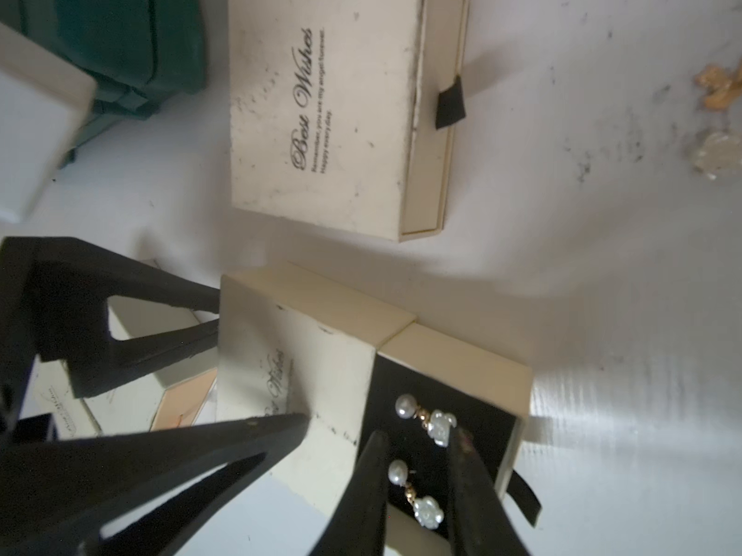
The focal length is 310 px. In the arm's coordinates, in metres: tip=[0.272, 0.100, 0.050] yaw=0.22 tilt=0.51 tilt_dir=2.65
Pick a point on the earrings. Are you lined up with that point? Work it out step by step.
Earrings: pixel (399, 473)
Going straight down, the gripper lands at: (420, 434)
Gap right in the image ≈ -0.007 m
Gap up in the image ≈ -0.013 m
Image right, in the arm's axes = (cos(yaw), sin(yaw)) = (cos(0.22), sin(0.22)) = (0.976, 0.218)
Image up, in the arm's axes = (-sin(yaw), cos(yaw)) = (-0.218, 0.976)
Move = gap right * image right + gap up * image up = -0.007 * (0.976, 0.218) + (-0.013) * (-0.218, 0.976) = (-0.004, -0.014) m
Target = tip + move = (0.272, 0.100) + (-0.004, -0.014) = (0.268, 0.086) m
Distance to move = sqrt((-0.004)^2 + (-0.014)^2) = 0.015 m
Lined up (within 0.02 m)? 0.015 < 0.02, so yes
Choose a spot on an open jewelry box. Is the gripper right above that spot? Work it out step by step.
Open jewelry box: pixel (297, 380)
Going straight down, the gripper lands at: (420, 434)
Gap right in the image ≈ -0.053 m
Gap up in the image ≈ 0.008 m
Image right, in the arm's axes = (cos(yaw), sin(yaw)) = (cos(0.22), sin(0.22)) = (0.976, 0.218)
Image up, in the arm's axes = (-sin(yaw), cos(yaw)) = (-0.218, 0.976)
Move = gap right * image right + gap up * image up = -0.053 * (0.976, 0.218) + 0.008 * (-0.218, 0.976) = (-0.053, -0.004) m
Target = tip + move = (0.272, 0.100) + (-0.053, -0.004) = (0.219, 0.096) m
Distance to move = sqrt((-0.053)^2 + (-0.004)^2) = 0.053 m
Lined up (within 0.02 m)? 0.053 >= 0.02, so no
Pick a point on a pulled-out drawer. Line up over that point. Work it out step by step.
Pulled-out drawer: pixel (471, 371)
Going straight down, the gripper lands at: (420, 434)
Gap right in the image ≈ 0.013 m
Gap up in the image ≈ 0.019 m
Image right, in the arm's axes = (cos(yaw), sin(yaw)) = (cos(0.22), sin(0.22)) = (0.976, 0.218)
Image up, in the arm's axes = (-sin(yaw), cos(yaw)) = (-0.218, 0.976)
Move = gap right * image right + gap up * image up = 0.013 * (0.976, 0.218) + 0.019 * (-0.218, 0.976) = (0.009, 0.021) m
Target = tip + move = (0.272, 0.100) + (0.009, 0.021) = (0.281, 0.121) m
Distance to move = sqrt(0.009^2 + 0.021^2) = 0.023 m
Lined up before the move (within 0.02 m)? 0.023 >= 0.02, so no
